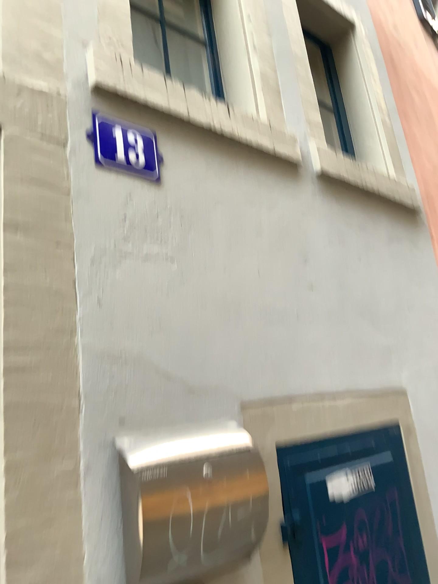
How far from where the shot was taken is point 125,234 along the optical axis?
1.28 meters

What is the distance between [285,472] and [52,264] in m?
0.89

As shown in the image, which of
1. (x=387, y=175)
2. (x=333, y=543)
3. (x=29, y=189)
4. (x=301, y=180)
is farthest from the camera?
(x=387, y=175)

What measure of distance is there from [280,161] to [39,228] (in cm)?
102

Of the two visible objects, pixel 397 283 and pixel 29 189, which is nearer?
pixel 29 189

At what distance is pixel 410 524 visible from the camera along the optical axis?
5.88 feet

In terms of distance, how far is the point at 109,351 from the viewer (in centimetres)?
115

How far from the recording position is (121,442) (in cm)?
109

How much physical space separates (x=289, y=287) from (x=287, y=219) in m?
0.27

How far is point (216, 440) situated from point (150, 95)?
99 cm

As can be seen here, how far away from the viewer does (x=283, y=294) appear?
1656 mm

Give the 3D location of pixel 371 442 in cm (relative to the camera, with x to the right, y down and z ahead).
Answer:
(55, 55, 177)

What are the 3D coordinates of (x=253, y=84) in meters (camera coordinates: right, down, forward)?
(0.13, -0.81, 1.92)

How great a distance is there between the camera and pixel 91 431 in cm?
107

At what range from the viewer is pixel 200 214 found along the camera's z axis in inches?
58.7

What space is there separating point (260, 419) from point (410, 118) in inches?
94.3

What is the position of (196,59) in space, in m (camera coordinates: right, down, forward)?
(-0.10, -0.96, 2.04)

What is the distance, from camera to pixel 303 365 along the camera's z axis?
163 cm

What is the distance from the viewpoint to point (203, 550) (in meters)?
1.07

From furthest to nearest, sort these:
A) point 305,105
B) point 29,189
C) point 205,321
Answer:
1. point 305,105
2. point 205,321
3. point 29,189

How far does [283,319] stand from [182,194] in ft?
1.72

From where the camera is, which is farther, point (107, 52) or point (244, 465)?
point (107, 52)

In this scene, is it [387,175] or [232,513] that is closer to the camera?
[232,513]
